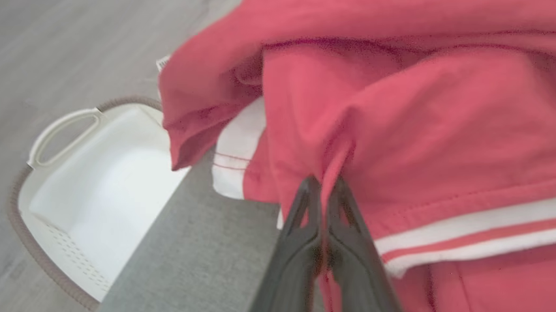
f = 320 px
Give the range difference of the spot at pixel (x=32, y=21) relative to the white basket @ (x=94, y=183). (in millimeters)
roughly 461 mm
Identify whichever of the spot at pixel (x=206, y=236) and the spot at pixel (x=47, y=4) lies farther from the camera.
the spot at pixel (x=47, y=4)
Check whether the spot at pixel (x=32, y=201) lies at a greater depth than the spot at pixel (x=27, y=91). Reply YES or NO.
NO
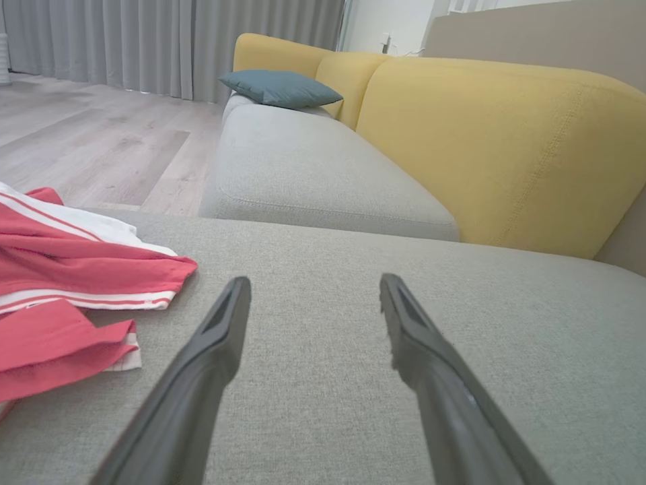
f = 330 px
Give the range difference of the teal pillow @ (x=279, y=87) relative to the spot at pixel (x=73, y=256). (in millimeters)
roughly 1380 mm
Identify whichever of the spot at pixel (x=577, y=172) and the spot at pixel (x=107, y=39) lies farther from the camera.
the spot at pixel (x=107, y=39)
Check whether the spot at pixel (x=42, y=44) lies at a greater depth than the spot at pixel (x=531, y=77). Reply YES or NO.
YES
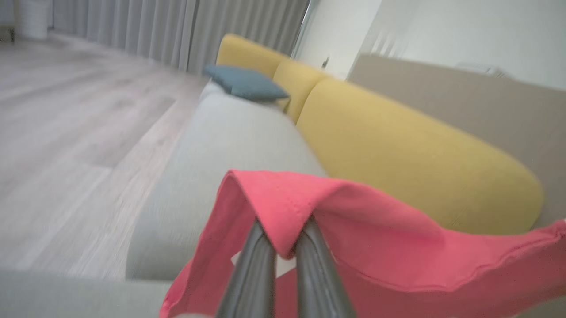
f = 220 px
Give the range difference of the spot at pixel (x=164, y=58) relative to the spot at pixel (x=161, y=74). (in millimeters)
roughly 447 mm
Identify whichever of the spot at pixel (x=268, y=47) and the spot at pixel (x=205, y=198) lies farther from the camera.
the spot at pixel (x=268, y=47)
